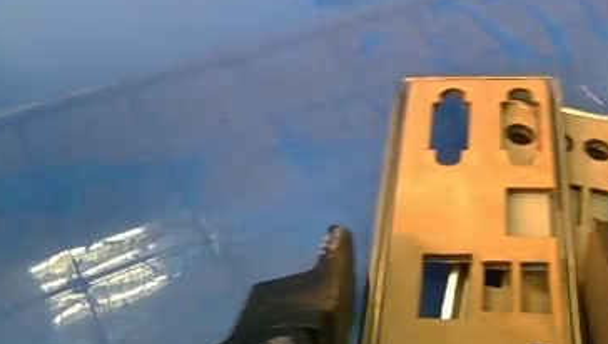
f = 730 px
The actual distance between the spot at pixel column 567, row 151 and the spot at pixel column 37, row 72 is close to 6.8 in.
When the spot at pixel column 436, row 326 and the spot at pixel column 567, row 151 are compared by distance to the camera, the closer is the spot at pixel column 436, row 326.
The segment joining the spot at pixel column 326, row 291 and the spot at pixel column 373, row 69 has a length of 5.8 in.
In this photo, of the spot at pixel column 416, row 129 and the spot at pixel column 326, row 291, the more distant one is the spot at pixel column 416, row 129.
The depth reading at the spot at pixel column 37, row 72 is 10.2 in.
